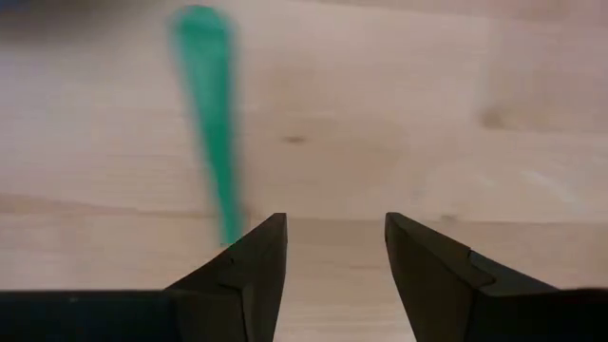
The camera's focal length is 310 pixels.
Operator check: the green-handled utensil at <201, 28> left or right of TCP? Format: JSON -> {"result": "left"}
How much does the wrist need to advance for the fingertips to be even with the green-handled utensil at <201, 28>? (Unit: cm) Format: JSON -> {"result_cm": 4.0}
